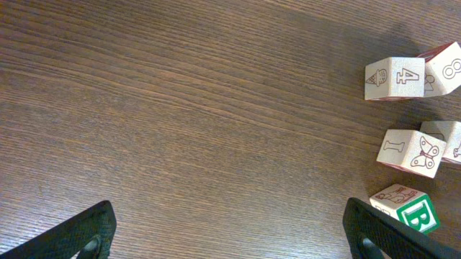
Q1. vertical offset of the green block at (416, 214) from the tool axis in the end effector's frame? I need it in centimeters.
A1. down by 7

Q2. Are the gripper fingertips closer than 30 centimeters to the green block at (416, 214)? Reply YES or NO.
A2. YES

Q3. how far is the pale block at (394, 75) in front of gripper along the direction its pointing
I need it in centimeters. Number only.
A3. 11

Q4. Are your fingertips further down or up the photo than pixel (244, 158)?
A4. down

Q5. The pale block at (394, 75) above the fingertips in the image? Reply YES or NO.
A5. YES

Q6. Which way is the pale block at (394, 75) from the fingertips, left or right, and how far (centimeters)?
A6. right by 12

